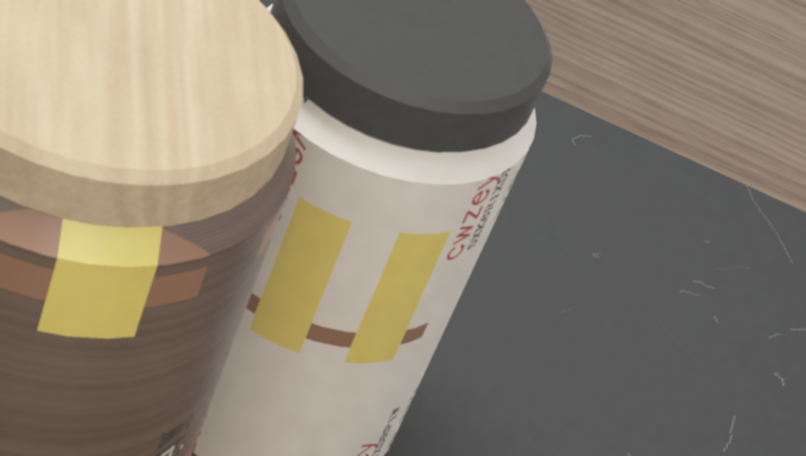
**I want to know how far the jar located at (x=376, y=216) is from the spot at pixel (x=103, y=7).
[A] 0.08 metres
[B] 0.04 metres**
[A] 0.08 metres

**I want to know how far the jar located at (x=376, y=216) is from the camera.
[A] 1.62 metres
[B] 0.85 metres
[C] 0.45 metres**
[C] 0.45 metres

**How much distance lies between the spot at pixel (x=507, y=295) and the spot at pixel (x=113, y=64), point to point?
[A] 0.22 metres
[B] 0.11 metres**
[A] 0.22 metres

